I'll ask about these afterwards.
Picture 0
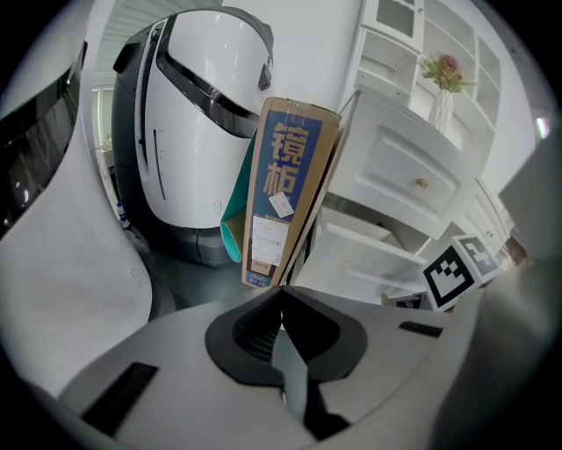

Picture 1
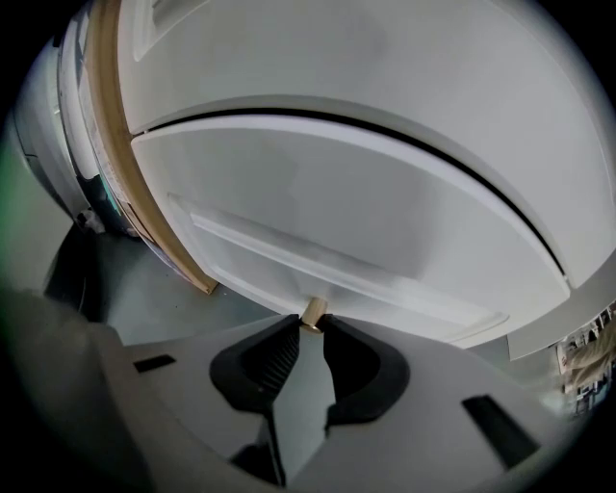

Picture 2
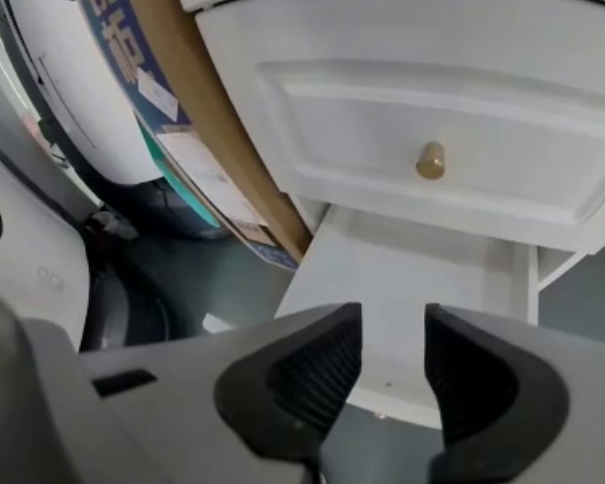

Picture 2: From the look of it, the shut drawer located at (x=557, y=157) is 93 mm from the camera.
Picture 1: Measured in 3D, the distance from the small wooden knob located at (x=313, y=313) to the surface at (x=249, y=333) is 52 mm.
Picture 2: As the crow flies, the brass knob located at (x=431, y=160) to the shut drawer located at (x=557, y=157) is 89 mm.
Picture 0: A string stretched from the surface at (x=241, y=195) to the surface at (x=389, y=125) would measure 404 mm.
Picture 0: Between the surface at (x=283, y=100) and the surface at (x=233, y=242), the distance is 415 mm.
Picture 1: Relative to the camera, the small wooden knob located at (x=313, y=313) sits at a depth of 109 mm.
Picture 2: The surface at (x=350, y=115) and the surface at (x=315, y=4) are 79 mm apart.
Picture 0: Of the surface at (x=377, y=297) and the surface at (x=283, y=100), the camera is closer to the surface at (x=283, y=100).
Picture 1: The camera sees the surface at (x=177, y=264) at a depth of 179 mm.
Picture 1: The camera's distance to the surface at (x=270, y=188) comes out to 53 mm.
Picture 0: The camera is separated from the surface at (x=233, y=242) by 437 mm.
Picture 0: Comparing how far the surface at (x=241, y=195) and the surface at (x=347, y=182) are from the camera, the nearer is the surface at (x=347, y=182).
